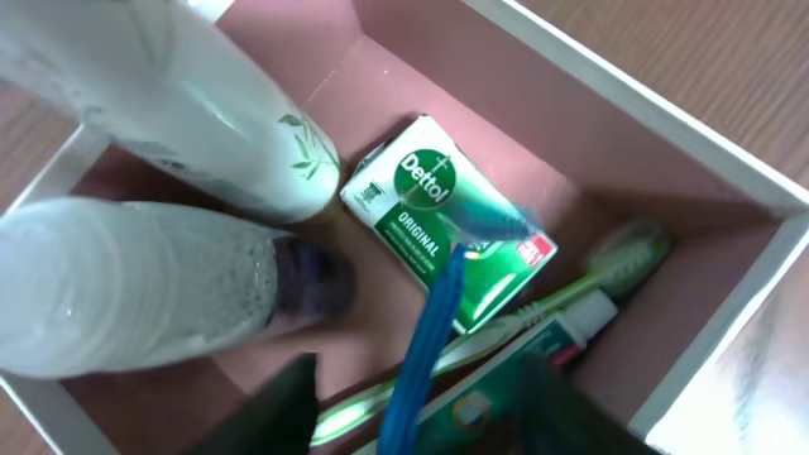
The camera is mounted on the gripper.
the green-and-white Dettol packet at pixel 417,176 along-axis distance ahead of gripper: 0.105 m
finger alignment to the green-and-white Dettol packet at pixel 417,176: 0.005 m right, then 0.012 m up
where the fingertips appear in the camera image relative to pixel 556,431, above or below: above
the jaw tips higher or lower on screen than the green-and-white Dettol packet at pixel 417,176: lower
